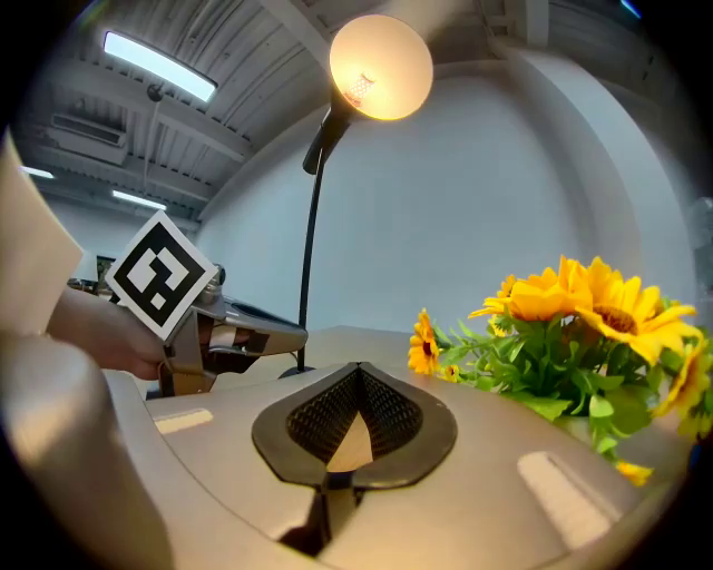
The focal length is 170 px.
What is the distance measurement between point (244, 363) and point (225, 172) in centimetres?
390.2

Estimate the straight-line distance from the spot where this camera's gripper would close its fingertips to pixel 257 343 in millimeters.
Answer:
93

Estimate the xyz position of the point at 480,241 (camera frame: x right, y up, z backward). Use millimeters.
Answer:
(533, 173, -625)

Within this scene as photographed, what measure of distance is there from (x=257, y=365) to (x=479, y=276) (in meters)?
0.806

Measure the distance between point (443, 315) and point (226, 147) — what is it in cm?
308.0

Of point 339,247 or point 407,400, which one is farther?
point 339,247

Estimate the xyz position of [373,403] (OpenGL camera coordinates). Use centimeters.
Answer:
(0.9, -7.1, -8.5)

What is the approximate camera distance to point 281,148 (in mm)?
1501

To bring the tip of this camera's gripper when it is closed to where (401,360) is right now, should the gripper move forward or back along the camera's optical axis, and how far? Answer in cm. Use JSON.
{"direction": "forward", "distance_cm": 26.4}

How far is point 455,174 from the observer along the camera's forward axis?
2.285ft

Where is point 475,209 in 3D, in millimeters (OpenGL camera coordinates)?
(536, 326, -645)

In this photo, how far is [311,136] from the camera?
50.28 inches

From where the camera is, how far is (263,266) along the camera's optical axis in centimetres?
138.0

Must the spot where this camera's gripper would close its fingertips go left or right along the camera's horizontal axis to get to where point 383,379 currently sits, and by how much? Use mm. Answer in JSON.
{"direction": "right", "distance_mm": 21}

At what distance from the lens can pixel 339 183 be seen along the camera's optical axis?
1036 mm

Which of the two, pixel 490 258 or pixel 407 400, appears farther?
pixel 490 258

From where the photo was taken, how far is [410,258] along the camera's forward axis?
29.89 inches

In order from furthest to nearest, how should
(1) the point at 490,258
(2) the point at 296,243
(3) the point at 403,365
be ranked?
(2) the point at 296,243 → (1) the point at 490,258 → (3) the point at 403,365

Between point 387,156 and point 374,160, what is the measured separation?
0.082m

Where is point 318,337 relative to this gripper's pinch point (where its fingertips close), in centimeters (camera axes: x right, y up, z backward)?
(-13.2, -14.7, -45.9)

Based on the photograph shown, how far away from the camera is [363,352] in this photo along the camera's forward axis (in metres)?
0.431

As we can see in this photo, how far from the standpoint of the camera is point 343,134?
0.805ft

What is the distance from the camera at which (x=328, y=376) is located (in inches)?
3.45

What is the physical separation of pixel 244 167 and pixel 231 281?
1691mm

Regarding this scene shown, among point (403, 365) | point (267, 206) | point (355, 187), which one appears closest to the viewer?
point (403, 365)

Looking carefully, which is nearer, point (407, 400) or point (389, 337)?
point (407, 400)

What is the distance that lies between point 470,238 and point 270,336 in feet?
2.629
